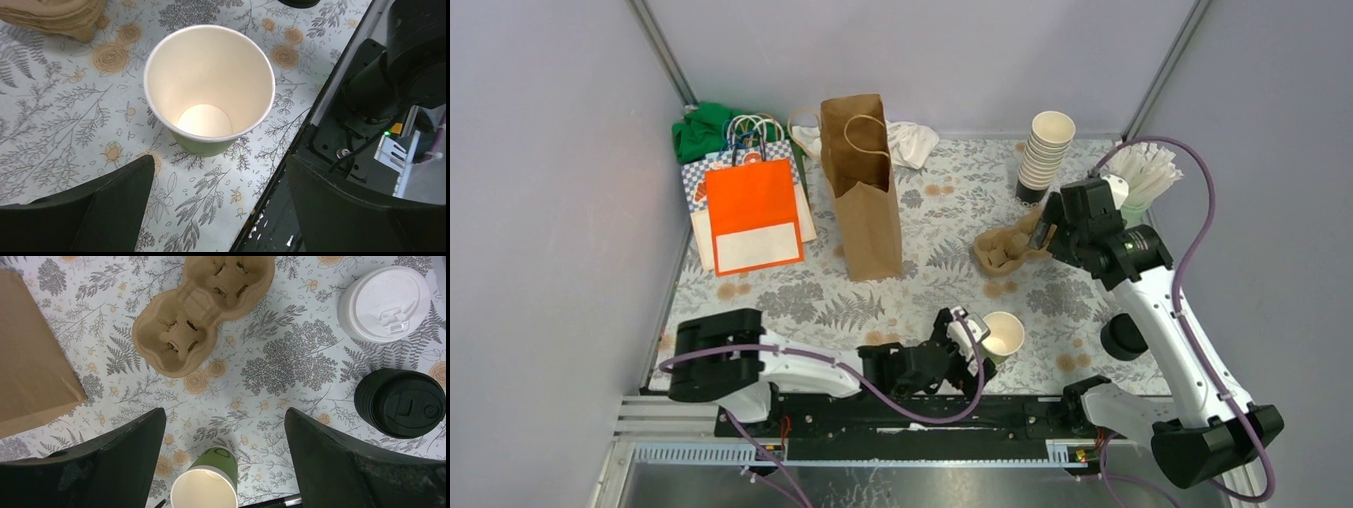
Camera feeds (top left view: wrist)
Horizontal alignment with the green cup @ column 209, row 84 requires moving which way, left or right?
=> left
How far is the green cup @ column 209, row 84 from me, looking through this camera (millimeters)? A rough figure will do.
=> around 220mm
